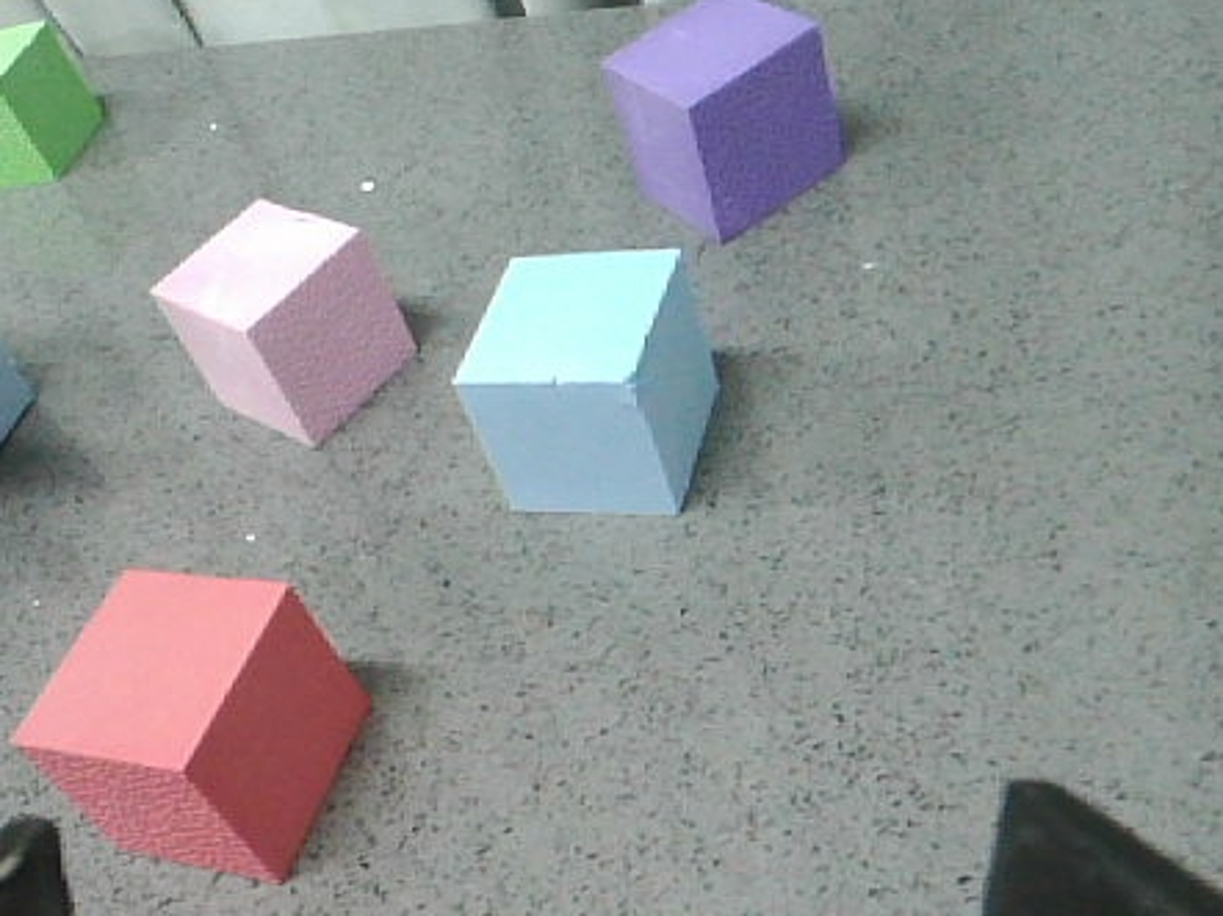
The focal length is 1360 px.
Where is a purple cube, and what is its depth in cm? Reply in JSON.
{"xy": [720, 92], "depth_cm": 48.2}
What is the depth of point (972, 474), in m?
0.41
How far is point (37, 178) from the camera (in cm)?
74.0
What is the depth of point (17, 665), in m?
0.48
